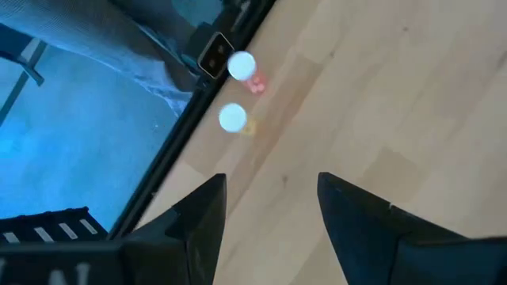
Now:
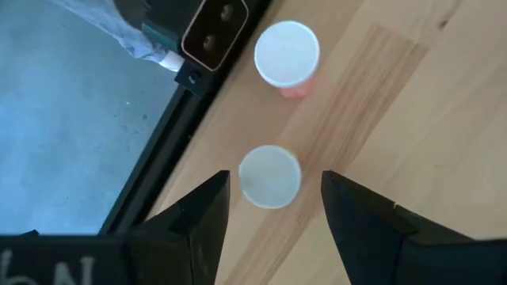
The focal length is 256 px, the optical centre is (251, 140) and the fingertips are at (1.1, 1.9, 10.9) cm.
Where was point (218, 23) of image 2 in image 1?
[216, 54]
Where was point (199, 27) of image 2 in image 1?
[207, 55]
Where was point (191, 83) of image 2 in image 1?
[204, 86]
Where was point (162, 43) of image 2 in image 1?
[190, 63]
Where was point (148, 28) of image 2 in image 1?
[184, 55]
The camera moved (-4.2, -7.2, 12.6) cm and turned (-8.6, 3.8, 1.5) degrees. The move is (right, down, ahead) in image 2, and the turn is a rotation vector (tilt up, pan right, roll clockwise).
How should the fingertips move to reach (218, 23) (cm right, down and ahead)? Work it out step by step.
Same point in image 1: (216, 54)
Lens distortion: small
Corrected for the turn = (216, 54) rotated by (8.6, -3.8, -1.5) degrees = (193, 8)
Shift in x = 193 - 218 = -25 px
Pixels from centre = 193 - 251 = -58 px
Depth = (focal length * move right - pixels from centre * move ahead) / shift = (256 * (-4.2) - (-58) * 12.6) / (-25) = (-1075.2 - (-730.8)) / (-25) = -344.4 / (-25) = 13.8 cm
Right of the camera = (x - centre x) * depth / focal length = (218 - 251) * 13.8 / 256 = -1.8 cm
Down from the camera = (y - centre y) * depth / focal length = (23 - 140) * 13.8 / 256 = -6.3 cm
From the fingertips = (right, down, depth) - fingertips = (-1.8, -6.3, 13.8) - (1.1, 1.9, 10.9) = (-2.9, -8.2, 2.9) cm
If I closed now, would that point be between the fingertips? no
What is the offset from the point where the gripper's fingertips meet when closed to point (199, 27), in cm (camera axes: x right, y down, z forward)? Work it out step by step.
Same point in image 1: (207, 55)
Lens distortion: small
Corrected for the turn = (207, 55) rotated by (8.6, -3.8, -1.5) degrees = (183, 10)
Shift in y = 10 - 27 = -17 px
Pixels from centre = 10 - 140 = -130 px
Depth = (focal length * move down - pixels from centre * move ahead) / shift = (256 * (-7.2) - (-130) * 12.6) / (-17) = (-1843.2 - (-1638)) / (-17) = -205.2 / (-17) = 12.1 cm
Right of the camera = (x - centre x) * depth / focal length = (199 - 251) * 12.1 / 256 = -2.5 cm
Down from the camera = (y - centre y) * depth / focal length = (27 - 140) * 12.1 / 256 = -5.3 cm
From the fingertips = (right, down, depth) - fingertips = (-2.5, -5.3, 12.1) - (1.1, 1.9, 10.9) = (-3.6, -7.2, 1.2) cm
If I closed now, would that point be between the fingertips? no
